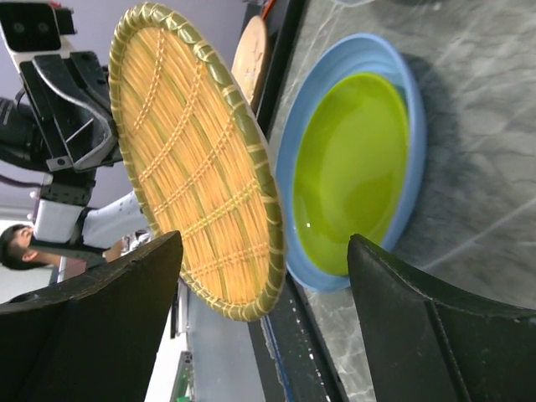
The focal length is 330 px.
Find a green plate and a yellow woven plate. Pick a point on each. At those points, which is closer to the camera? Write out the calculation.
Green plate: pixel (353, 155), depth ≈ 25.8 cm
Yellow woven plate: pixel (193, 142), depth ≈ 18.1 cm
Depths: 18.1 < 25.8
Closer to the camera: yellow woven plate
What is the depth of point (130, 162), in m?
0.243
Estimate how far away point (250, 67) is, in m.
0.576
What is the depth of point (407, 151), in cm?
18.5
